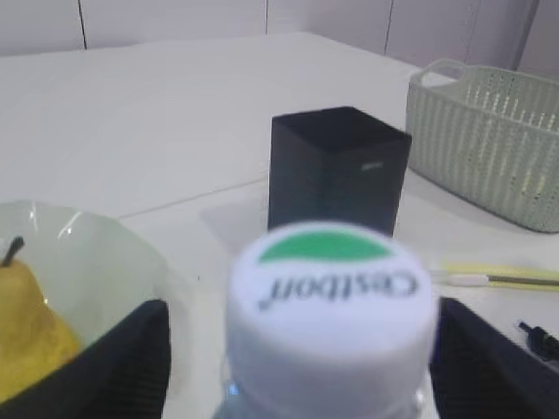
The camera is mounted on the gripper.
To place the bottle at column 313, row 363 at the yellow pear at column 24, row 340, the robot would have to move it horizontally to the left in the image.
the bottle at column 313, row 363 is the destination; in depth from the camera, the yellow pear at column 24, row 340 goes closer
